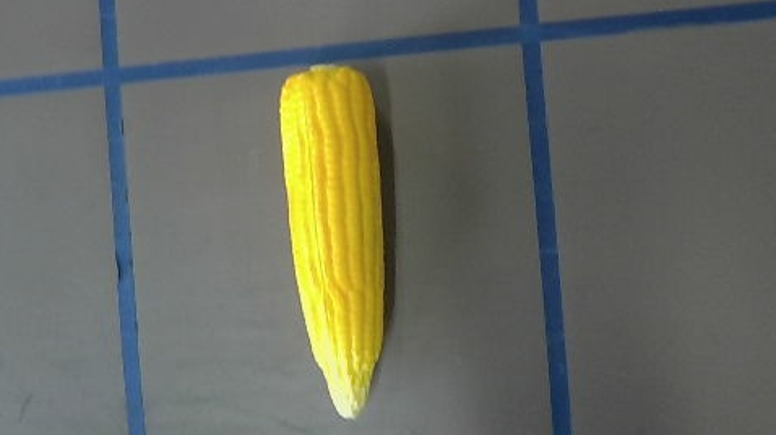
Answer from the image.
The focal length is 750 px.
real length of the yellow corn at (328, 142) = 18.6 centimetres.
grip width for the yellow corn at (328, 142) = 4.7 centimetres.
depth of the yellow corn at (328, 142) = 38.5 centimetres.
